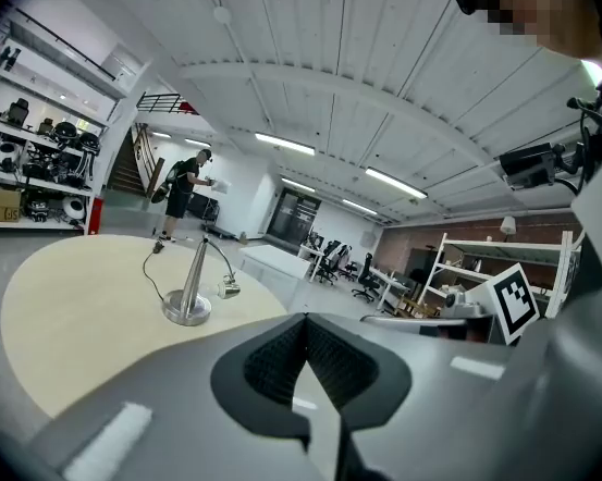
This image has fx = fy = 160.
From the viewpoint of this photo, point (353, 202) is 4.68 metres away.
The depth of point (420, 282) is 2.92 metres.
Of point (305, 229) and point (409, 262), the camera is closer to point (409, 262).
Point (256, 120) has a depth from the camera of 2.93 metres.
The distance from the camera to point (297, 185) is 4.87 metres.
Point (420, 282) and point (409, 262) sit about 0.71 metres from each other.
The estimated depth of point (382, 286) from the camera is 4.69 metres.
